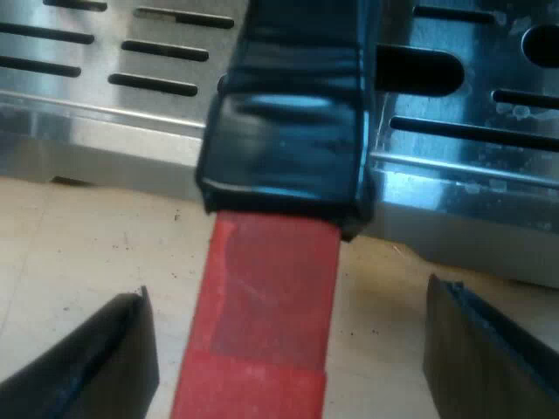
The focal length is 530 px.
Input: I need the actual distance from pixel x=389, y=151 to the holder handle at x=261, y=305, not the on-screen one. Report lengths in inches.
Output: about 4.7 inches
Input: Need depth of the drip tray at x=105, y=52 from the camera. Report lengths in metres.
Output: about 0.213 metres
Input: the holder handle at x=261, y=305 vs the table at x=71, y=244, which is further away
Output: the table
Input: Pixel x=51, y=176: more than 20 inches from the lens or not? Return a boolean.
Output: false
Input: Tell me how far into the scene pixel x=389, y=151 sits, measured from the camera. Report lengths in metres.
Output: about 0.187 metres
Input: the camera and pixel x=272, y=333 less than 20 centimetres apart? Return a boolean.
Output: true
